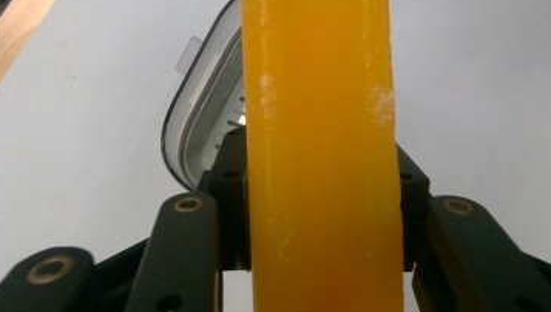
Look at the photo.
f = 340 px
Query: How far is the orange bar at <323, 162> from where the picture was taken? Tell me briefly.
Result: Its depth is about 2.9 inches.
Query: Give me the range from the camera to the dish at <201, 122>. Tell me briefly.
Result: 7.6 inches or so.
Query: What's the depth of point <122, 82> in this frame? Tell me briefly.
Result: Looks like 9.9 inches.
Query: Quick one: depth of point <415, 141>? Tell me briefly.
Result: I'd say 8.3 inches.
Query: Is point <440, 119> farther from the camera than point <249, 56>, or is it the other way around? Tell me briefly.
Result: It's point <440, 119>.
Query: depth of point <70, 118>
Tell me briefly.
Result: Roughly 9.9 inches.
Query: Camera distance of point <150, 223>? Tell me briefly.
Result: That's 8.9 inches.
Query: Guess how far point <193, 132> is from the lens. Tell me briefly.
Result: Estimated at 7.4 inches.
